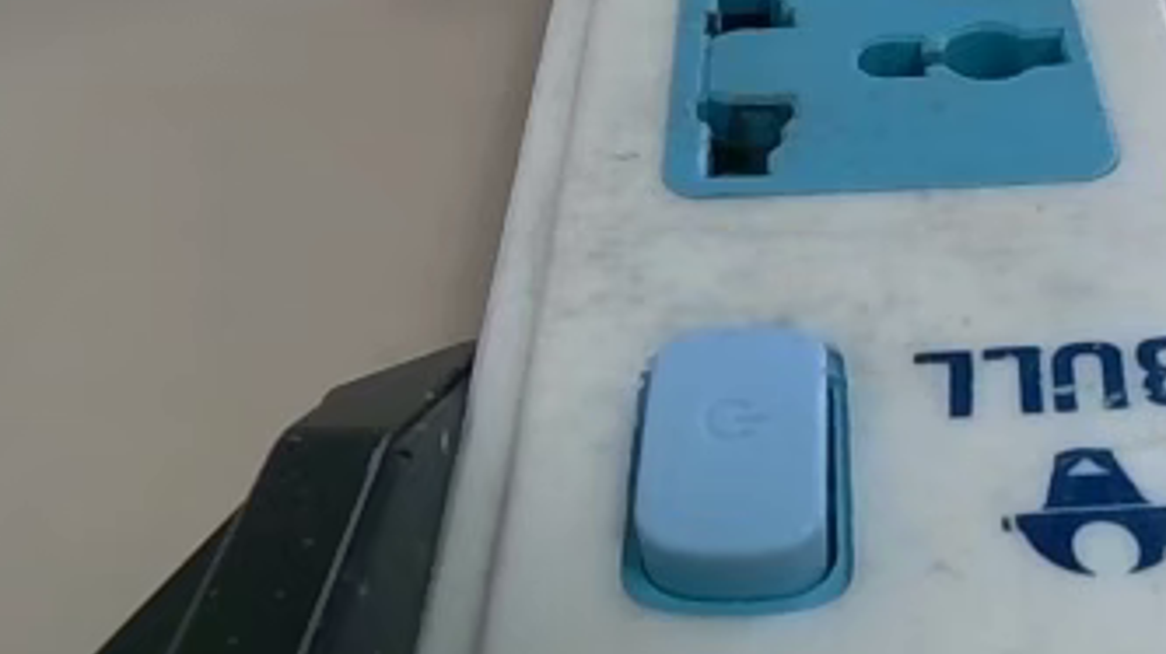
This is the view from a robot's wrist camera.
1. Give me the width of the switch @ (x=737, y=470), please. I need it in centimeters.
About 1.1 centimeters, judging by the image.
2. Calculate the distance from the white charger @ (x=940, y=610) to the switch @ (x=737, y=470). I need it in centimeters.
Approximately 1.3 centimeters.
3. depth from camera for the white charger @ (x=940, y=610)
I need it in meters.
Around 0.074 meters.
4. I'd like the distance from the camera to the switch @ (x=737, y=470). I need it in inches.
It's roughly 3.0 inches from the lens.
